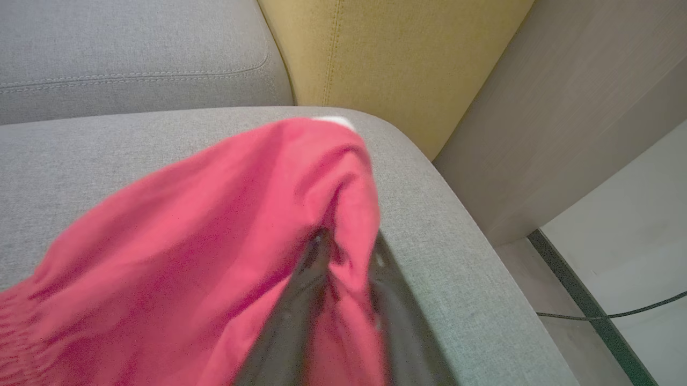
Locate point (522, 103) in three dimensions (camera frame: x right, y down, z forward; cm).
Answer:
(27.5, -17.1, 39.9)

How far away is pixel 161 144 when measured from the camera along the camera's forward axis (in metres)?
0.21

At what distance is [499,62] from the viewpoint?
411 millimetres

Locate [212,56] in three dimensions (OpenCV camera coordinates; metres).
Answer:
(-0.175, -0.212, 0.347)

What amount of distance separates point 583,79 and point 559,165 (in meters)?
0.12

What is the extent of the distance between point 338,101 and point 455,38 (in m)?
0.17

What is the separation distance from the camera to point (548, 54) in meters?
0.35

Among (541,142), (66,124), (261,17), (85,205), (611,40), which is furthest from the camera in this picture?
(261,17)

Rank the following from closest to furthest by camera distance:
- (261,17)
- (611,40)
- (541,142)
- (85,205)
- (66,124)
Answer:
(85,205), (66,124), (611,40), (541,142), (261,17)

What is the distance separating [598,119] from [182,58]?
21.11 inches

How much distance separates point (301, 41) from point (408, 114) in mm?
190

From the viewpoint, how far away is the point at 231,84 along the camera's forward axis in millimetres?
354

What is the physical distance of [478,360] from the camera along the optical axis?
0.500 feet

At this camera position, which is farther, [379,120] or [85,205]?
[379,120]

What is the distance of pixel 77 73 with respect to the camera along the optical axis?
0.941ft

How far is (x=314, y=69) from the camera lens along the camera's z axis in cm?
36.9

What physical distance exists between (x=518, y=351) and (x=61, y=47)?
543 millimetres

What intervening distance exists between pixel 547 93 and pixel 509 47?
96 millimetres

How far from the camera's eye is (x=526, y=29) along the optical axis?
36.4cm

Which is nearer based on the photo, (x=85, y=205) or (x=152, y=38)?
(x=85, y=205)

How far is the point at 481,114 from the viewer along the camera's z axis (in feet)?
1.53

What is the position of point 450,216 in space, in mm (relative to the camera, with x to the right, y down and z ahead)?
(91, 1, 227)

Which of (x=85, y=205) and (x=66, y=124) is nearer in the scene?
(x=85, y=205)
